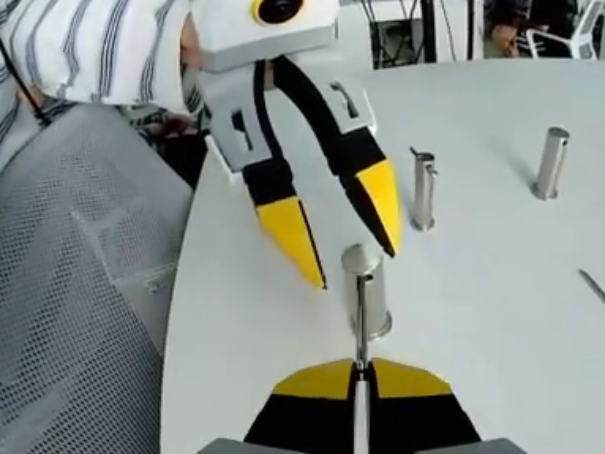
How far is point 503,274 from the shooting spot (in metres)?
0.199

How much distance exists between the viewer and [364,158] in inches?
6.66

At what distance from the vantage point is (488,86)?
436 millimetres

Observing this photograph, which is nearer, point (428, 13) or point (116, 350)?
point (116, 350)

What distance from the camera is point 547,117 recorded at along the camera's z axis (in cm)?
34.0

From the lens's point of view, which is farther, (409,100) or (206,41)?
(409,100)

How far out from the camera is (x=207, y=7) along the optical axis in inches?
5.01

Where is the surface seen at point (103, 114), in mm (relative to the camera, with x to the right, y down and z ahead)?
(-215, -114, 295)

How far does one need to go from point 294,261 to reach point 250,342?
0.082 m

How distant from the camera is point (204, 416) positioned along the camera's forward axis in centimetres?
17.2

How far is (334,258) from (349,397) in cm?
16.3

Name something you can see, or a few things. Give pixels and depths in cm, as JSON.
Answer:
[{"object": "short metal pin", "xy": [364, 291], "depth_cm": 15.7}, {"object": "loose cotter pin", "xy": [601, 295], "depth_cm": 15.9}]

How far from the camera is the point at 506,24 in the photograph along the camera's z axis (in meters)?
1.445

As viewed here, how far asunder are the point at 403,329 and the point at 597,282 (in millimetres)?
151

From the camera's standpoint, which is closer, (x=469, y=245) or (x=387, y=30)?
(x=469, y=245)

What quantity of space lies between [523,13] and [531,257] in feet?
6.814

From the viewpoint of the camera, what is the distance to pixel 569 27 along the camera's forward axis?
3.807 ft

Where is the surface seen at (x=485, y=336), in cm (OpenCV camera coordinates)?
(10.8, 6.7, 17.1)
